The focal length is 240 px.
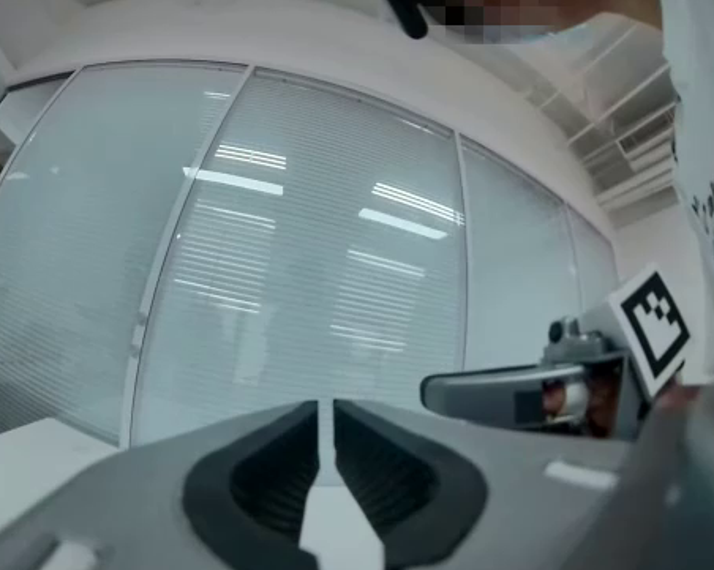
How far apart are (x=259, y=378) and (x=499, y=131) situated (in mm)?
1957

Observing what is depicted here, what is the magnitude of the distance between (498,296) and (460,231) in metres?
0.33

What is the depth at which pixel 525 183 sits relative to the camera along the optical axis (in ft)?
4.46

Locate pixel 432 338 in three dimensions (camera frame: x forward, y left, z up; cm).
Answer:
(86.2, -27.6, -19.4)

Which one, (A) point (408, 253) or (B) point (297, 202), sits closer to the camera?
(B) point (297, 202)

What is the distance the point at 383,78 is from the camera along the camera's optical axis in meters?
1.09

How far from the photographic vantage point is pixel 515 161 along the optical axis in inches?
53.39

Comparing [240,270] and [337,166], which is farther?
[337,166]

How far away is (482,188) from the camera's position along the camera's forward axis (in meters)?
1.16

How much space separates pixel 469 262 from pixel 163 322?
114.5 centimetres

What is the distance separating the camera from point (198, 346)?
576 mm

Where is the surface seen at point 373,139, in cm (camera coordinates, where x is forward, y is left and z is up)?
(97.2, -9.1, 64.0)

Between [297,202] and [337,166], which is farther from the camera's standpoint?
[337,166]

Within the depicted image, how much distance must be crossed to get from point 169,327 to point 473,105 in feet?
6.71

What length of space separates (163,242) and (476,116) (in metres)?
1.83

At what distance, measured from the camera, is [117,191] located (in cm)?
54.1

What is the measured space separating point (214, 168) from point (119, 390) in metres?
0.80

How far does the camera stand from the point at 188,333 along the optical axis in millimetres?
572

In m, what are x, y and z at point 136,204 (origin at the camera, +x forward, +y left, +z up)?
(0.564, 0.718, 0.279)

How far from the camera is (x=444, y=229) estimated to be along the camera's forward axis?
99.1 cm

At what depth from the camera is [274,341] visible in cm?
66.2
